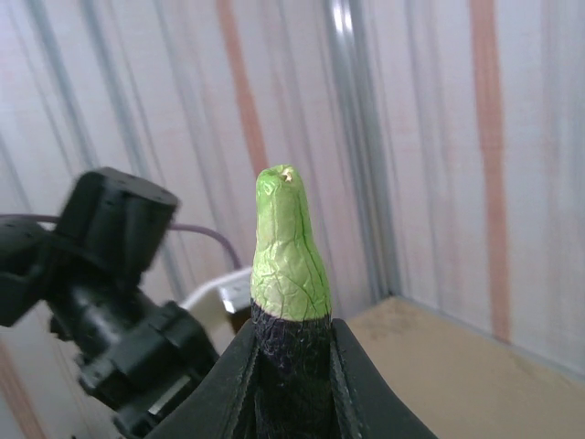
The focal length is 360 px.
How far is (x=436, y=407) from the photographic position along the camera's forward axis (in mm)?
540

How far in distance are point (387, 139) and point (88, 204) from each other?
0.664 metres

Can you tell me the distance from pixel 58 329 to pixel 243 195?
488mm

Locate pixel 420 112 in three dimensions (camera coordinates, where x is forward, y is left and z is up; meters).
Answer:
(0.688, -0.249, 0.200)

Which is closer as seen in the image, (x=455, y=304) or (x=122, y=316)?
(x=122, y=316)

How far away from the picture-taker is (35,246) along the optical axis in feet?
0.880

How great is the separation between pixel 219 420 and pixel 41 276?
0.261 m

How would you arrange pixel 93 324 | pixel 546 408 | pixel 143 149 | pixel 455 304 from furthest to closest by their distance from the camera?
pixel 455 304 → pixel 143 149 → pixel 546 408 → pixel 93 324

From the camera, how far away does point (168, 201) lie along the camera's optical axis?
0.862ft

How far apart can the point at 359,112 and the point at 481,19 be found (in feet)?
1.015

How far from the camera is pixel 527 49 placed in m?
0.493

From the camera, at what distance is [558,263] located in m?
0.541

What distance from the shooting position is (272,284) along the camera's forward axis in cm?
7.8

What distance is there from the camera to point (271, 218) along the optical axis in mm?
80

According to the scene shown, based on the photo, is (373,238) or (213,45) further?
(373,238)

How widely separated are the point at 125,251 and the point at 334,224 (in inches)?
24.67

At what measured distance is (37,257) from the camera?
0.264 m

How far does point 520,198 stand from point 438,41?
295 mm

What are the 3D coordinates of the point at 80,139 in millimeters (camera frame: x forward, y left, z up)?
(595, 349, 130)

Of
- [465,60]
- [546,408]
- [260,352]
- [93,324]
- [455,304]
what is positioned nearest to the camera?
[260,352]

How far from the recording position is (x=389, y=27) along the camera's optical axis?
0.691m

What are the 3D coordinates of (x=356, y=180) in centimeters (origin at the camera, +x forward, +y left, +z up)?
(84.5, -15.4, 8.6)

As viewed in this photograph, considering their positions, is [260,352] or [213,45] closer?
[260,352]
